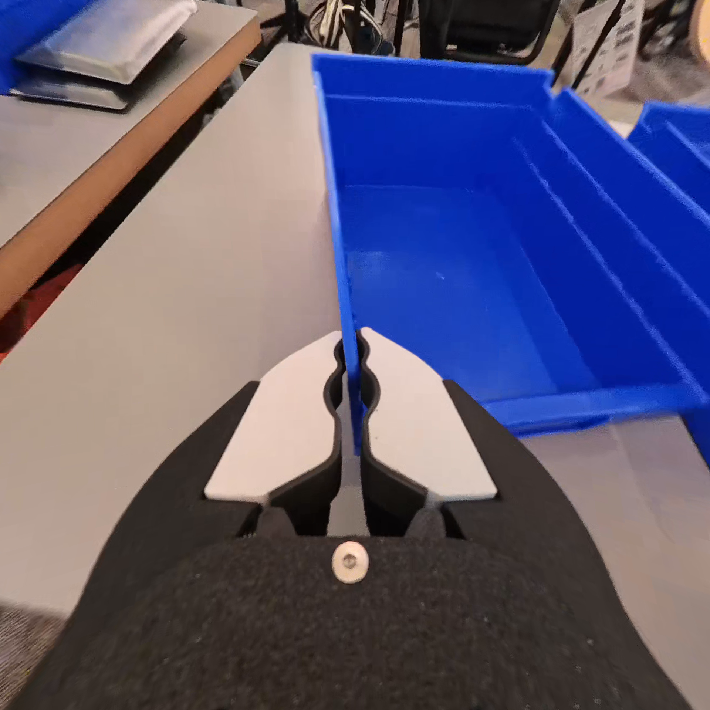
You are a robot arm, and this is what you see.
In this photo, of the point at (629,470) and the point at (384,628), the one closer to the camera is the point at (384,628).
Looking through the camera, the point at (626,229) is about 197 mm away.
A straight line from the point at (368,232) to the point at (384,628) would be 294 mm long.
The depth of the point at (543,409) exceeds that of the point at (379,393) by 65 mm.
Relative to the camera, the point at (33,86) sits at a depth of 302 mm.
